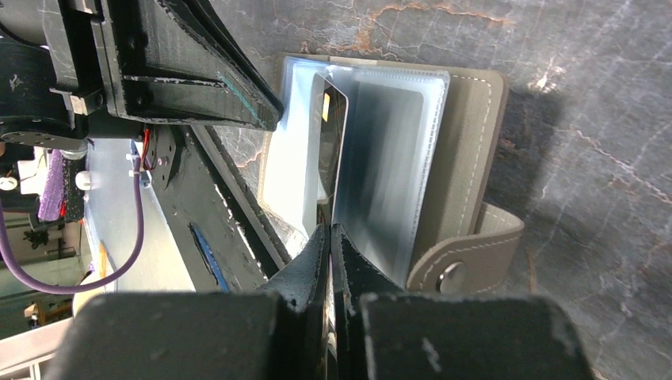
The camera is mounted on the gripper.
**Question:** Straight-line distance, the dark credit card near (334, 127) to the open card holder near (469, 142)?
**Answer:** 6 cm

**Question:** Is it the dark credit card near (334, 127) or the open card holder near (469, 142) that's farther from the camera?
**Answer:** the dark credit card

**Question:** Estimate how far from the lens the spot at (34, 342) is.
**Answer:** 282 cm

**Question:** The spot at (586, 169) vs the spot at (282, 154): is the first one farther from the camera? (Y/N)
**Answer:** N

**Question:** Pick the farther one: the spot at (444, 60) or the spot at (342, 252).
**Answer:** the spot at (444, 60)

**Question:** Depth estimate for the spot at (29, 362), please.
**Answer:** 274 cm

